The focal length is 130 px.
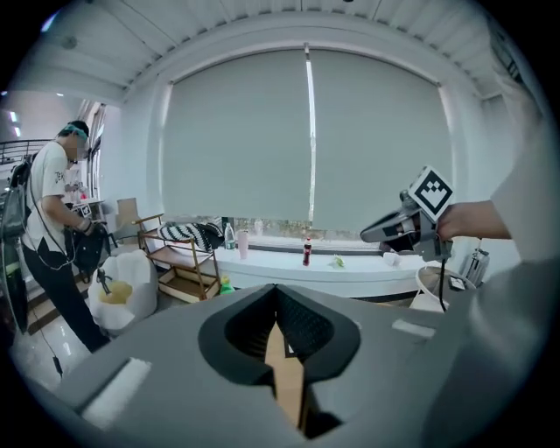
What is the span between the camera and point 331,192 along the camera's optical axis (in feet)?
3.464

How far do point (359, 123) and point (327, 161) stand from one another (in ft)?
1.544

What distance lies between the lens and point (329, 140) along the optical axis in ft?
3.153

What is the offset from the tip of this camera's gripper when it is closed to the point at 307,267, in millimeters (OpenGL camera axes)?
(233, -326, -960)

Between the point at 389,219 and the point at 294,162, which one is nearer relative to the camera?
the point at 389,219

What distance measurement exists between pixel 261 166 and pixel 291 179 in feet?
0.959

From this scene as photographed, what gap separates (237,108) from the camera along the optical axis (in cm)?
99.4

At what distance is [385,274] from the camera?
933 millimetres

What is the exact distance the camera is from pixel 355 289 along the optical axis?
1.012m

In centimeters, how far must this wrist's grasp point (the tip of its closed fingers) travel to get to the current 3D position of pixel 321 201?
106.2

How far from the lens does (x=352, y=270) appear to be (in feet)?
3.242

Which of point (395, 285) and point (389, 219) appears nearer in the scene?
point (389, 219)

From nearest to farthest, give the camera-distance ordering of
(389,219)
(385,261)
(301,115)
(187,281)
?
1. (389,219)
2. (301,115)
3. (385,261)
4. (187,281)

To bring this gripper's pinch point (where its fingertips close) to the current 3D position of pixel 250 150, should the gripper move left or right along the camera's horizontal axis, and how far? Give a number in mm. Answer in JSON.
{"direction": "left", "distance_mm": 260}

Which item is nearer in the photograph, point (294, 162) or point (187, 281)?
point (294, 162)

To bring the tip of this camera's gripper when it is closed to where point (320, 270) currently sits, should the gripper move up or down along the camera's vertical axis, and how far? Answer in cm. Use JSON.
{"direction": "down", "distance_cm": 34.2}

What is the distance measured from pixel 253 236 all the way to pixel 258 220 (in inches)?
8.23

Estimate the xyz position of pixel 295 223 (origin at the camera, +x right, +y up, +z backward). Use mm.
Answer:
(173, -10, -1401)

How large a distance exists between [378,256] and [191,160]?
7.277 feet

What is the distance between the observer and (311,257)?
48.25 inches

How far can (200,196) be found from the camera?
4.096ft

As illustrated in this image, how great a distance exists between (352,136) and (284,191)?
76.4cm

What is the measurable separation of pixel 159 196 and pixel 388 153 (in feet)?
8.294

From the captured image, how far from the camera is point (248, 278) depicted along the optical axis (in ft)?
3.762

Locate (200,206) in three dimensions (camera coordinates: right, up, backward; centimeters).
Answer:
(-82.8, 17.6, -127.2)

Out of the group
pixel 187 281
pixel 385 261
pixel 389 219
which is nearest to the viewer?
pixel 389 219

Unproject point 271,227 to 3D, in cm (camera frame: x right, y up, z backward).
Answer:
(-8.4, -5.0, -147.5)
